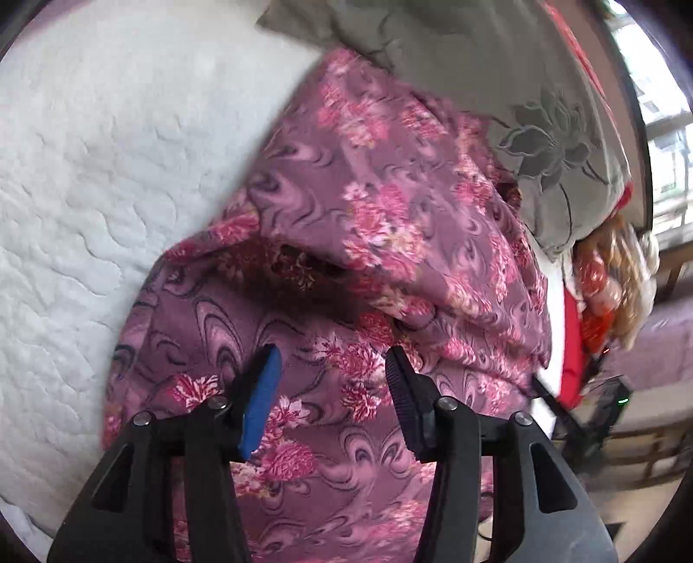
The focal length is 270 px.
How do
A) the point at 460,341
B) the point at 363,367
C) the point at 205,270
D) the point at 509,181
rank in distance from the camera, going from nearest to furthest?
the point at 205,270
the point at 363,367
the point at 460,341
the point at 509,181

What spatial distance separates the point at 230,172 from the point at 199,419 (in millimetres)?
116

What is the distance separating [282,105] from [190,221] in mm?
106

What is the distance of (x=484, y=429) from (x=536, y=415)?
408mm

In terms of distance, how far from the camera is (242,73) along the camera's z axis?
13.7 cm

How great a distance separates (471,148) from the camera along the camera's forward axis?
0.232 metres

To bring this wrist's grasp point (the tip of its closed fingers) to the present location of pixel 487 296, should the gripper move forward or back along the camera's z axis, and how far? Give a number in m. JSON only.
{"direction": "forward", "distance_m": 0.041}

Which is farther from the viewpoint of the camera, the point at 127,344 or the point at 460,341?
the point at 460,341

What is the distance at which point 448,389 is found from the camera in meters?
0.158

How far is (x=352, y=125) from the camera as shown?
14.1 cm

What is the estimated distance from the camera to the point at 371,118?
0.153 m

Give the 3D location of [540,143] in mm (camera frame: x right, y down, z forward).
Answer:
(275, -191, 244)

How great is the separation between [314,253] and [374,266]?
1.06 inches

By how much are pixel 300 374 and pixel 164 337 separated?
5.8 cm

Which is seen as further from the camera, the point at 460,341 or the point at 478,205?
the point at 478,205

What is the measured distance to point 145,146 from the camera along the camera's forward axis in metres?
0.097

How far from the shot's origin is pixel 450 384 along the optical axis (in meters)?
0.161

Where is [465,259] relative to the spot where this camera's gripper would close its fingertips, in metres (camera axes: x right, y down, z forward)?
(0.087, -0.051, 0.036)

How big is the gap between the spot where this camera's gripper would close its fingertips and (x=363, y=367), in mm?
16

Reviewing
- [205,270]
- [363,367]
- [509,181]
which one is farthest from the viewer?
[509,181]

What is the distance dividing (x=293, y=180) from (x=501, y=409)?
25.7 centimetres

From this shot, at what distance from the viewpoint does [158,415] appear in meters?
0.074

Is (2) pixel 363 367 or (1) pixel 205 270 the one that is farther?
(2) pixel 363 367

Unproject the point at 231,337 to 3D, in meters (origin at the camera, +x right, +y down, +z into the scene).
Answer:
(-0.042, 0.021, 0.097)

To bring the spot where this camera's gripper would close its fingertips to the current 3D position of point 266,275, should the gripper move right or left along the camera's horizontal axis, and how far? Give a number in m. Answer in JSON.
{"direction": "left", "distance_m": 0.030}

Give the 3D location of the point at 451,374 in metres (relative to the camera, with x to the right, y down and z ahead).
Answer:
(0.077, 0.062, 0.163)

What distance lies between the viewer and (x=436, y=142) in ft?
0.640
